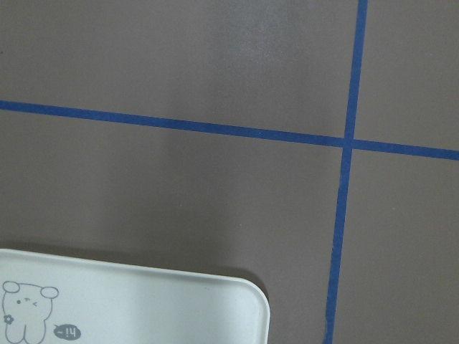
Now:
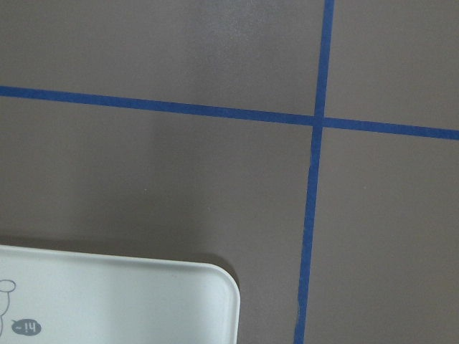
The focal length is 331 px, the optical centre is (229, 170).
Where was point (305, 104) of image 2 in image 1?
[335, 127]
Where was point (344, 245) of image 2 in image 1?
[372, 264]
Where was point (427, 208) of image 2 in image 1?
[456, 230]
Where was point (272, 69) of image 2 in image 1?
[304, 92]
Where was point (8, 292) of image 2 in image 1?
[51, 299]
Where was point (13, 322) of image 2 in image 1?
[56, 326]
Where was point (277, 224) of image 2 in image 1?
[306, 242]
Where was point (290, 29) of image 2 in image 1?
[321, 54]
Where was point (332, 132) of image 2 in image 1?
[362, 153]
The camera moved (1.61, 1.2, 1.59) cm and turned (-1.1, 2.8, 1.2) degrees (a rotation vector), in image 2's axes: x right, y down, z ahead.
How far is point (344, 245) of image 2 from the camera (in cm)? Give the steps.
Same point in image 1: (372, 264)
Lens distortion: small
Corrected for the turn = (372, 264) rotated by (1.1, -2.8, -1.2) degrees = (354, 253)
Disparity in x = 354 − 344 = 10 px
Pixels from centre = 354 − 229 = 125 px
Depth = (focal length × move right − pixels from centre × move ahead) / disparity = (331 × 1.61 − 125 × 1.59) / 10 = (532.91 − 198.75) / 10 = 334.16 / 10 = 33.4 cm
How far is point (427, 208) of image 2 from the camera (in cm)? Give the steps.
Same point in image 1: (456, 230)
Lens distortion: small
Corrected for the turn = (456, 230) rotated by (1.1, -2.8, -1.2) degrees = (433, 217)
Disparity in y = 217 − 208 = 9 px, too small to triangulate
Depth ≈ 33.5 cm
